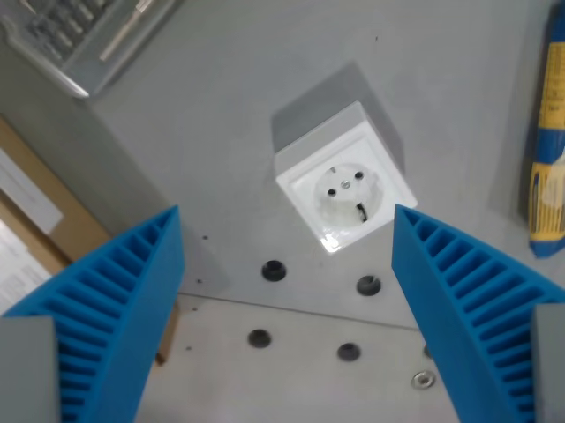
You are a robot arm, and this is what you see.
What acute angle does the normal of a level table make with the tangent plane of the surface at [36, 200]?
Approximately 3 deg.
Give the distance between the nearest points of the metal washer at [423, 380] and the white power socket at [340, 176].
Approximately 15.5 centimeters.
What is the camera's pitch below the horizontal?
Approximately 66 deg.
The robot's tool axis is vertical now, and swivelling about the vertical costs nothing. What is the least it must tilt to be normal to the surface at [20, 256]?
Approximately 2 deg.
